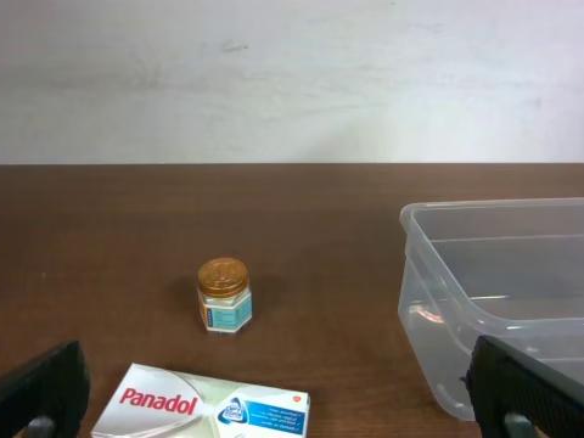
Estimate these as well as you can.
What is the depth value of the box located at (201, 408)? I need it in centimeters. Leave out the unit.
23.4

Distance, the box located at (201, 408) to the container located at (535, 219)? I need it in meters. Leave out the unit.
0.297

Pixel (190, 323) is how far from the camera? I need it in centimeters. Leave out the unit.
33.2

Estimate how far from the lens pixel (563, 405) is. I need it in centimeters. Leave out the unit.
6.6

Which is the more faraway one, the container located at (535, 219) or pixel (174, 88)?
pixel (174, 88)

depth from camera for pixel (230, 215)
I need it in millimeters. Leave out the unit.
487

